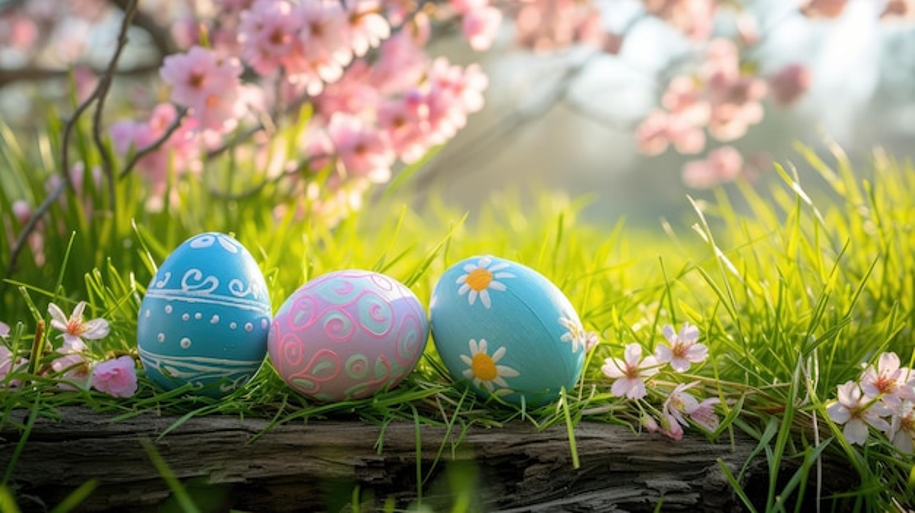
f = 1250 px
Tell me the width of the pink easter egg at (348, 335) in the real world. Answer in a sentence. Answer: It's about 0.06 m across.
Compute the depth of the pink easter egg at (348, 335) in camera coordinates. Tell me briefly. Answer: Roughly 0.44 m.
